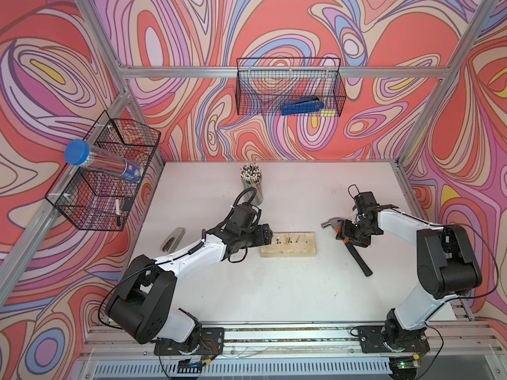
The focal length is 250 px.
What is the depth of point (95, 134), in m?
0.775
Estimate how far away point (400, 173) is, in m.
1.226
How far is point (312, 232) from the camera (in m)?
0.960
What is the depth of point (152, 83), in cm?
95.5
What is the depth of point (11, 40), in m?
0.541
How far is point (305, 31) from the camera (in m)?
0.843
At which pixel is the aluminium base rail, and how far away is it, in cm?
(248, 353), 73.5 cm
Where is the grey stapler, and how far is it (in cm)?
(170, 242), 93.4 cm
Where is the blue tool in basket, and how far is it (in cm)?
(295, 106), 83.4 cm
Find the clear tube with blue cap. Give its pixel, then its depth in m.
(80, 152), 0.626 m
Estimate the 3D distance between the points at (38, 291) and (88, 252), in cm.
17.8
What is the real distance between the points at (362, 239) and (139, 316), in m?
0.695
